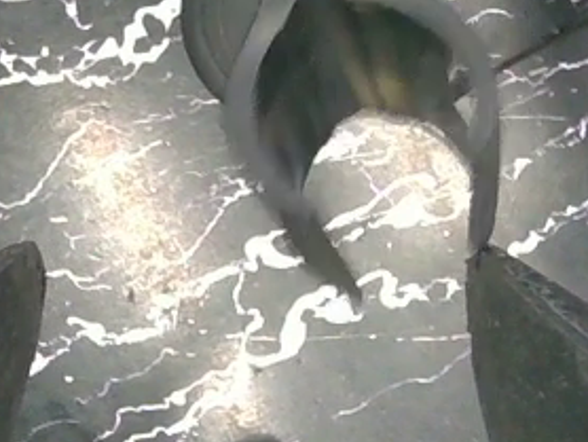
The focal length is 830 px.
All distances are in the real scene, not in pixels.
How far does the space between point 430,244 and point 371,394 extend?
0.284ft

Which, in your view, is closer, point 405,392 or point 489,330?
point 489,330

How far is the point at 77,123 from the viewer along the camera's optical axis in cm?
42.4

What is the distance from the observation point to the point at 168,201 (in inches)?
17.00

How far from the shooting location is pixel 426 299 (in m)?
0.441

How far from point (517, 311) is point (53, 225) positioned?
1.148 feet

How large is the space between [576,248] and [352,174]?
122 mm

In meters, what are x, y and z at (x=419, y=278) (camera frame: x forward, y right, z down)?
(0.438, 0.065, 0.029)

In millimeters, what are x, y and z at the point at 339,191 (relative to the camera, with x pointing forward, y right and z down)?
(430, 23, -16)

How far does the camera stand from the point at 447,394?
0.450m

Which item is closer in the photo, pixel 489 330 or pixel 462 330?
pixel 489 330

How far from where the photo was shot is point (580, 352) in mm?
100

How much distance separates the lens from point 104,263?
17.25 inches

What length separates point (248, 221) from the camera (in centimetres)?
43.3

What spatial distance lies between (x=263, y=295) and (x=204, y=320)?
0.113ft

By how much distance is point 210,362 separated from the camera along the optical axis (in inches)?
17.63

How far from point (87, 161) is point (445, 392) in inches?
8.81

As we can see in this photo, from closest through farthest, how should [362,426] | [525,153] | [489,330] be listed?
[489,330]
[525,153]
[362,426]

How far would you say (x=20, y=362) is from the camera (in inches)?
5.44

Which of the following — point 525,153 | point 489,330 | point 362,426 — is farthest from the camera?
point 362,426

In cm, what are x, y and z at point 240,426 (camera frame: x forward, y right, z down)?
(45.4, -2.9, 10.9)

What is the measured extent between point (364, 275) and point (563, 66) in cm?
14.7
